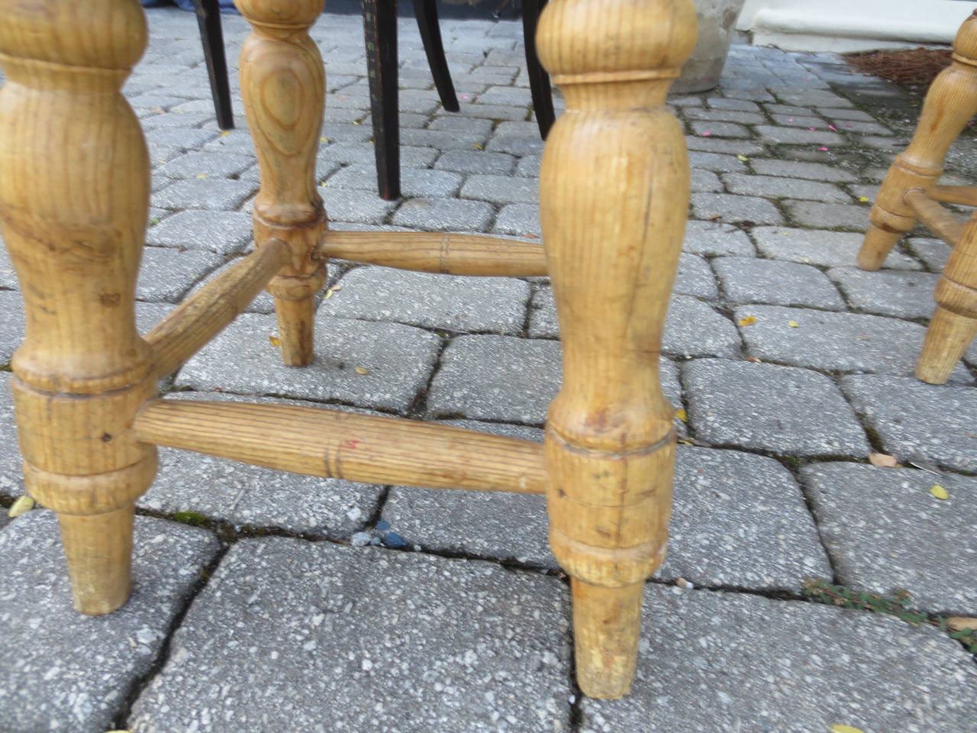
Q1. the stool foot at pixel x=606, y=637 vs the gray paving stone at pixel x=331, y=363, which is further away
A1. The gray paving stone sits farther back.

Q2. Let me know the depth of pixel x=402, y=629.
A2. I'd say 487 millimeters.

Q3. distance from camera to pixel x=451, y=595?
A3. Around 508 millimeters.

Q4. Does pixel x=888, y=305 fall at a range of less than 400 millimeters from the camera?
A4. No.

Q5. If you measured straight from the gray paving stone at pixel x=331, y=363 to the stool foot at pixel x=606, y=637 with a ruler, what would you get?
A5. It's about 368 millimeters.

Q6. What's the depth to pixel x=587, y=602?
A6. The camera is 433 millimeters from pixel x=587, y=602.

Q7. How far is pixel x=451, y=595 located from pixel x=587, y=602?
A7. roughly 101 millimeters

